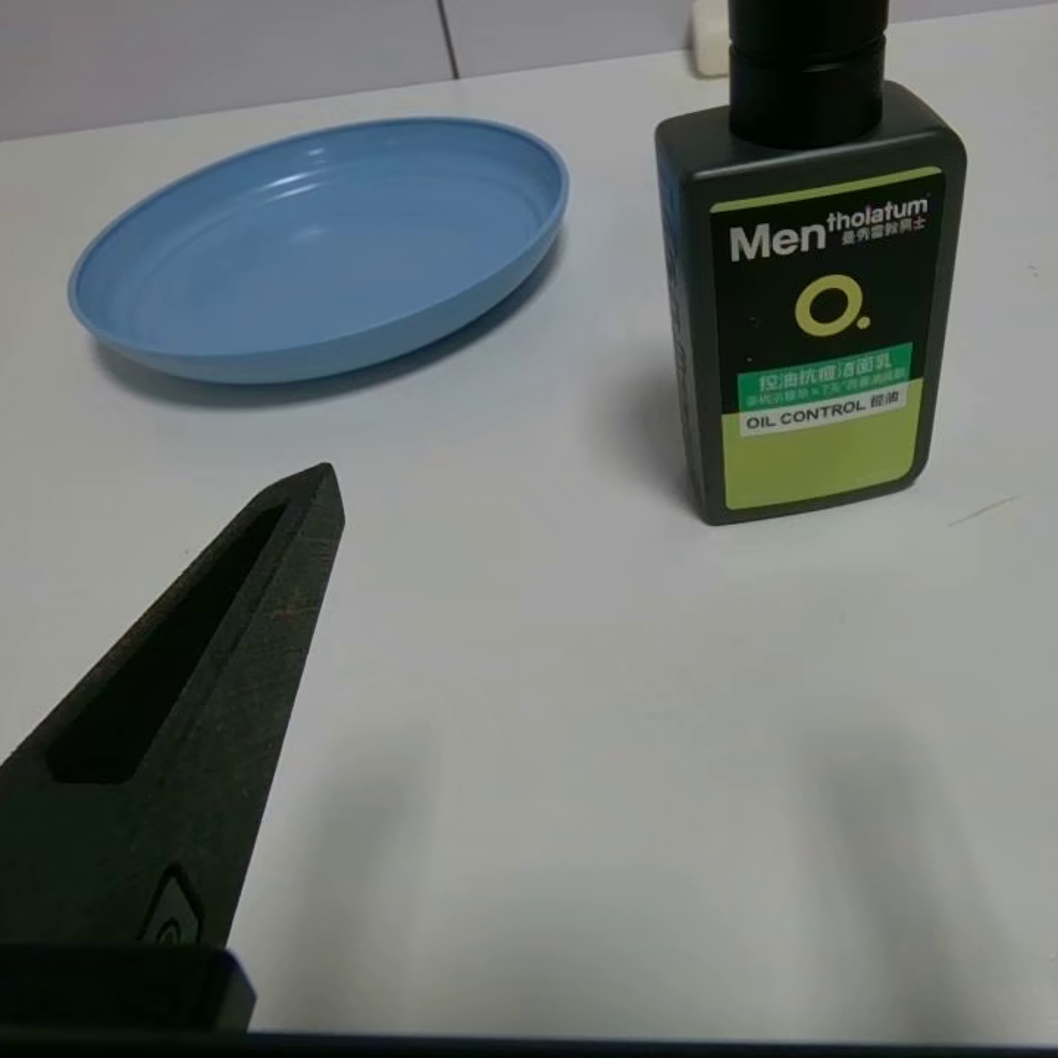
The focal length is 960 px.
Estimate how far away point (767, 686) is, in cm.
22.5
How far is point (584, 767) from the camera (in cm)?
21.5
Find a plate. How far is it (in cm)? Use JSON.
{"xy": [329, 247], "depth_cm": 41.5}
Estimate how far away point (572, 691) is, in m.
0.232
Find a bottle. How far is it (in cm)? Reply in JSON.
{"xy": [813, 174], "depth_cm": 19.8}
